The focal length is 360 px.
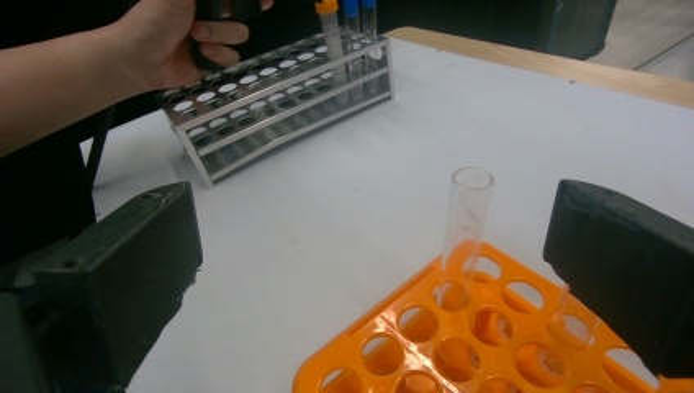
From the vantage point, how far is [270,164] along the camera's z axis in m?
0.372

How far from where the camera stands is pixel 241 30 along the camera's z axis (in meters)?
0.315

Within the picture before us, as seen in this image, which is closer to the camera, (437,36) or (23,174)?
(437,36)

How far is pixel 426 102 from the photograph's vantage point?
1.365ft

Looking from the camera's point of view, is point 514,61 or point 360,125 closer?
point 360,125

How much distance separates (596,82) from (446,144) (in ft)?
0.776

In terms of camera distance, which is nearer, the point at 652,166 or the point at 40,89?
the point at 652,166

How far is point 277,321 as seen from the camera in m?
0.232

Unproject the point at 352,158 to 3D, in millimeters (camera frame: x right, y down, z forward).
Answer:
(6, -38, 356)

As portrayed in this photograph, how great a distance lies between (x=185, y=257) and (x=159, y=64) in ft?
0.963

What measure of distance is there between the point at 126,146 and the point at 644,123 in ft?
1.885

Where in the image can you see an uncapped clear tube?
(465, 226)

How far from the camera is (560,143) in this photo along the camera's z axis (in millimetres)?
319

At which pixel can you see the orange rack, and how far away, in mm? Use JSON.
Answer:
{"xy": [457, 344], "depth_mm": 154}

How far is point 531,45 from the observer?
146.3 cm

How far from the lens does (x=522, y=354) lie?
0.482ft

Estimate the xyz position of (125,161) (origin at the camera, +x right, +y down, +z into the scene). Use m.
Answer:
(-0.270, -0.043, 0.433)

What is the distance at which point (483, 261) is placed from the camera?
0.190 m

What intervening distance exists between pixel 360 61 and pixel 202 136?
188 mm
